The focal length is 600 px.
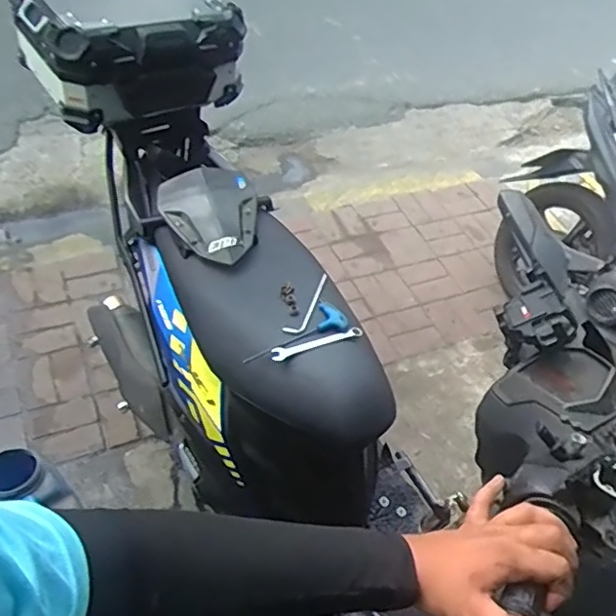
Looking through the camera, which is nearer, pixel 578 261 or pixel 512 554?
pixel 512 554

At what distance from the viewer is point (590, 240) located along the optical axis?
2.19 metres

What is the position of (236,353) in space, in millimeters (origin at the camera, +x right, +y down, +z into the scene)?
(-131, 83, 1106)

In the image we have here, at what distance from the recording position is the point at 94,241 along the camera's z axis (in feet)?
7.76

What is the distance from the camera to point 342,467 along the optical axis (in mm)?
1235

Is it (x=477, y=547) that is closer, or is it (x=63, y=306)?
(x=477, y=547)

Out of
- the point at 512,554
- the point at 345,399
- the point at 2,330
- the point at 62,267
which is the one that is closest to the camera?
the point at 512,554

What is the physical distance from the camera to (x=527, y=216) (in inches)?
84.13

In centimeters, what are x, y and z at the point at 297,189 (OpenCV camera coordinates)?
(-4.7, -54.3, 276.4)

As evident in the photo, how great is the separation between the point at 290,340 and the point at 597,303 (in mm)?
1317

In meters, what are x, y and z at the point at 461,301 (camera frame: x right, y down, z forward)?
(0.597, -0.025, 2.345)

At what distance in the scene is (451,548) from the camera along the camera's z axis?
50.7 cm

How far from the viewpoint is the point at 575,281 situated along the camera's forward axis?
2.06m

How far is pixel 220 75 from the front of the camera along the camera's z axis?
1373 millimetres

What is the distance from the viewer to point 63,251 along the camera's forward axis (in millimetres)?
2374

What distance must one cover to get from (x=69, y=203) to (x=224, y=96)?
1.39 meters

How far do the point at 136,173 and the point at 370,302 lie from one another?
1.15m

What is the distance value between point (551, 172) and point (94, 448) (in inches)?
72.89

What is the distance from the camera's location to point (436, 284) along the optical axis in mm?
2409

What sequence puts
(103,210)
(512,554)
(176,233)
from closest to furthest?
(512,554) < (176,233) < (103,210)

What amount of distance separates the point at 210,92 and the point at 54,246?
1312 mm

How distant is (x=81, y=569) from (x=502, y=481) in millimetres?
393
